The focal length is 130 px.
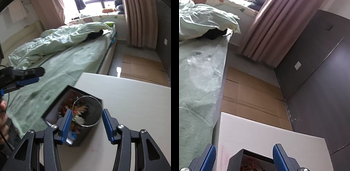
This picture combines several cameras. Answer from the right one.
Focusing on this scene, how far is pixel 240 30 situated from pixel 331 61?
113.6 cm

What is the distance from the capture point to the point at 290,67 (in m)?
1.573

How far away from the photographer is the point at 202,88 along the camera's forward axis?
1.022ft

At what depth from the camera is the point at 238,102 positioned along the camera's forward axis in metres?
1.005

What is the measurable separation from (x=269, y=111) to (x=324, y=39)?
3.194 feet

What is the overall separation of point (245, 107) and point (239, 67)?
60.3 cm

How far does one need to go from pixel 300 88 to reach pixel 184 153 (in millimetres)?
1228

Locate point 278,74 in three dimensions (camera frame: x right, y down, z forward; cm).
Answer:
(19.9, -15.8, 175.4)

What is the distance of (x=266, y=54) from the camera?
1.695 m

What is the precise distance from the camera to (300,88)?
1.276 meters

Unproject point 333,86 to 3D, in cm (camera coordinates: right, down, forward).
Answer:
(57.1, -2.1, 92.3)

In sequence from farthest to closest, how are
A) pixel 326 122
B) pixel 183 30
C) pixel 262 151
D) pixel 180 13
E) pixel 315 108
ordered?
pixel 315 108
pixel 326 122
pixel 180 13
pixel 183 30
pixel 262 151

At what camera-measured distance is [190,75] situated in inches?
12.38

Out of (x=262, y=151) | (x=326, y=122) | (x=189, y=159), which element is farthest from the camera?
(x=326, y=122)

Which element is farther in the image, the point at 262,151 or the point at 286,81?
the point at 286,81

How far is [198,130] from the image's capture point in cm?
21.5

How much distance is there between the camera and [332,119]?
2.700 feet

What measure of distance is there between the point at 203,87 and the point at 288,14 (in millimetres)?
1435

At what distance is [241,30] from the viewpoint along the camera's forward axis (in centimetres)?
153.1

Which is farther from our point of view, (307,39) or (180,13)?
(307,39)

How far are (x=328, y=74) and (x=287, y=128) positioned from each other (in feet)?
2.038

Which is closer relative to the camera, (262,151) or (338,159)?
(262,151)

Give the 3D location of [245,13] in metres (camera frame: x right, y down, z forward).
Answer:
(-0.189, -0.928, 1.395)
